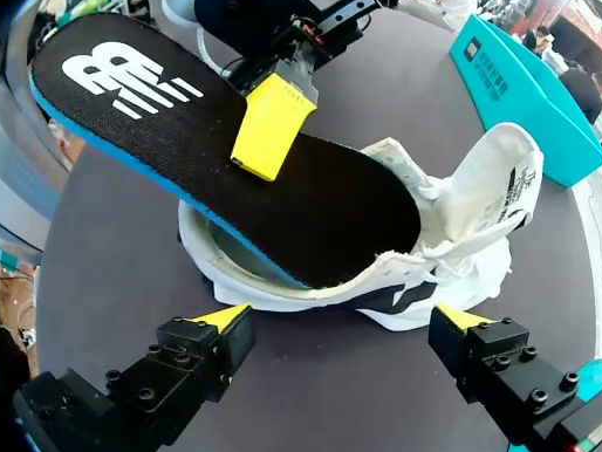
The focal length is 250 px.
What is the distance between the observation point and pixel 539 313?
0.676 feet

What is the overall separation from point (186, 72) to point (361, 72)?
1.143 feet

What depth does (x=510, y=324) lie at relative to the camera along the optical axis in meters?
0.059

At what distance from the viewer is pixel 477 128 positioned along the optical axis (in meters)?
0.320

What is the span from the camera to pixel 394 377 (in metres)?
0.185

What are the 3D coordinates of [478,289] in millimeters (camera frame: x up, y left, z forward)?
(-55, -144, 160)

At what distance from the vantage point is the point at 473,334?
2.47 inches

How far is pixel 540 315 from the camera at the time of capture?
205mm

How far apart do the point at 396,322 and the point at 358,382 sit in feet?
0.215

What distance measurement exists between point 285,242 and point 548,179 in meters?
0.553

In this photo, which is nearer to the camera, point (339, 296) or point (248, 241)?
point (248, 241)

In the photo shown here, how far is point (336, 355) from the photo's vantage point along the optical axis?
19.2 cm

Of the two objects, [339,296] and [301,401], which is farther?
[301,401]

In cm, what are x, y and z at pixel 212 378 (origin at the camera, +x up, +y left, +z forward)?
(-5.1, 3.2, 6.9)

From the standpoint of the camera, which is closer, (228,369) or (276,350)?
(228,369)

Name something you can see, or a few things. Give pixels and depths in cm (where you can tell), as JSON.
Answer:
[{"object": "shoe", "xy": [467, 212]}, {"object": "insole", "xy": [186, 153], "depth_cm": 7.6}]

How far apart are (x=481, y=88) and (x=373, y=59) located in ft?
0.721

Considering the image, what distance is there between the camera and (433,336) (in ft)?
0.319
